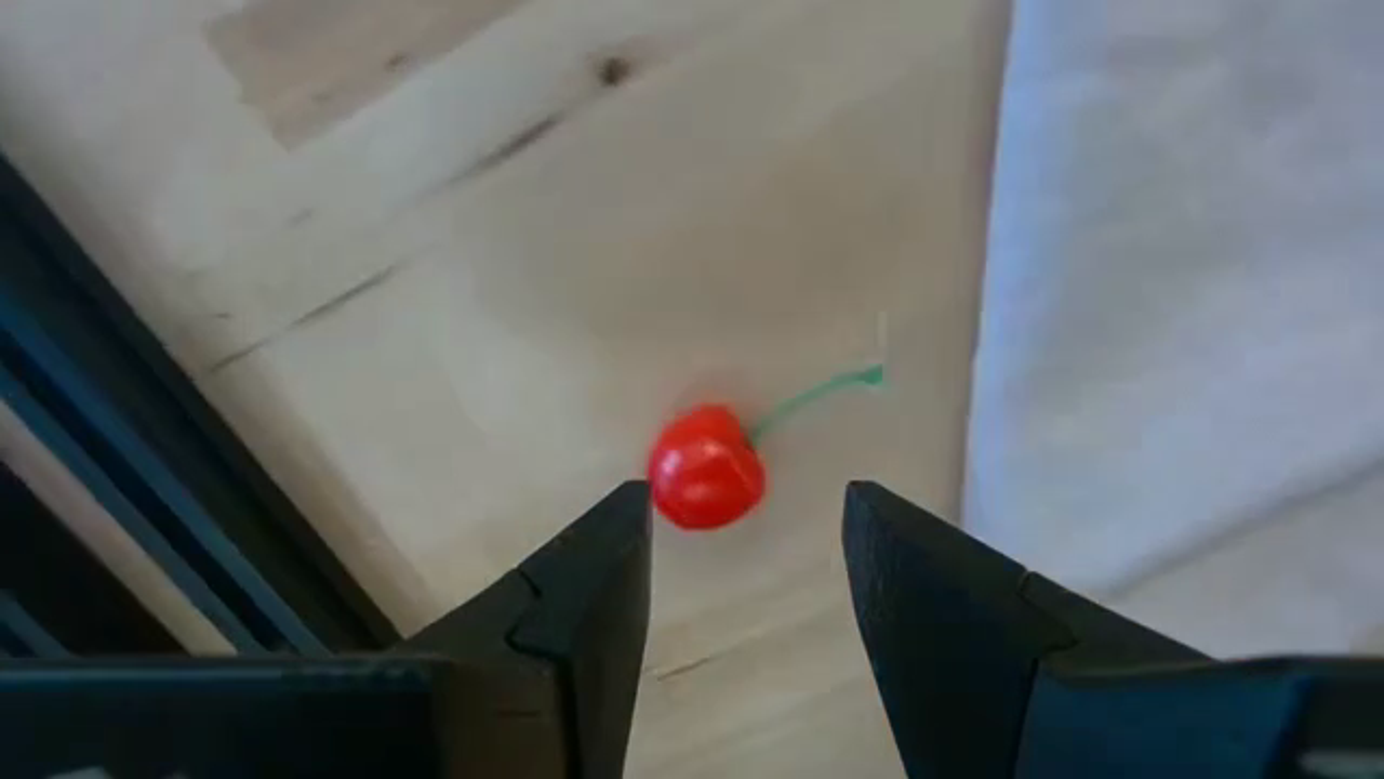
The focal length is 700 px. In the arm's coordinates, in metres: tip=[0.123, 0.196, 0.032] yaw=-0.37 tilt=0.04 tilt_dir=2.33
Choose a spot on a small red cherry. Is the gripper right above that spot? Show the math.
Small red cherry: pixel (703, 461)
Where the gripper would land: (752, 411)
Offset right in the picture ~ -0.011 m
Offset up in the picture ~ -0.005 m
Picture right, in the arm's axes = (cos(yaw), sin(yaw)) = (cos(-0.37), sin(-0.37)) = (0.932, -0.362)
Picture up, in the arm's axes = (-sin(yaw), cos(yaw)) = (0.362, 0.932)
Move = offset right * picture right + offset up * picture up = -0.011 * (0.932, -0.362) + (-0.005) * (0.362, 0.932) = (-0.012, -0.001) m
Goal = tip + move = (0.123, 0.196) + (-0.012, -0.001) = (0.111, 0.195) m
Length of the move = sqrt((-0.012)**2 + (-0.001)**2) = 0.012 m
Lined up (within 0.02 m)? 0.012 < 0.02, so yes
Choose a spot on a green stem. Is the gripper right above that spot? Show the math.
Green stem: pixel (868, 377)
Where the gripper would land: (752, 411)
Offset right in the picture ~ 0.025 m
Offset up in the picture ~ 0.008 m
Picture right, in the arm's axes = (cos(yaw), sin(yaw)) = (cos(-0.37), sin(-0.37)) = (0.932, -0.362)
Picture up, in the arm's axes = (-sin(yaw), cos(yaw)) = (0.362, 0.932)
Move = offset right * picture right + offset up * picture up = 0.025 * (0.932, -0.362) + 0.008 * (0.362, 0.932) = (0.026, -0.002) m
Goal = tip + move = (0.123, 0.196) + (0.026, -0.002) = (0.149, 0.194) m
Length of the move = sqrt(0.026**2 + (-0.002)**2) = 0.026 m
Lined up (within 0.02 m)? 0.026 >= 0.02, so no
